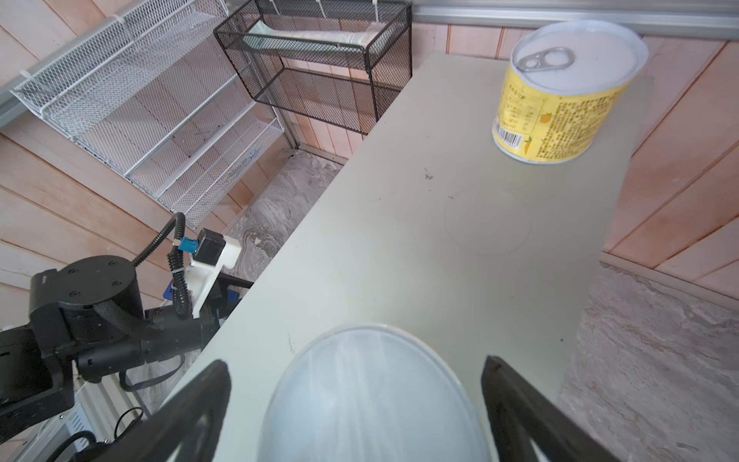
Please tell me how far I should go up or down in the gripper frame to center on the tall yellow-green can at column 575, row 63. Roughly is fine.
Answer: Up: 0.10 m
Sideways, where's the tall yellow-green can compared to the fingertips? Roughly is fine.
Answer: Right: 0.15 m
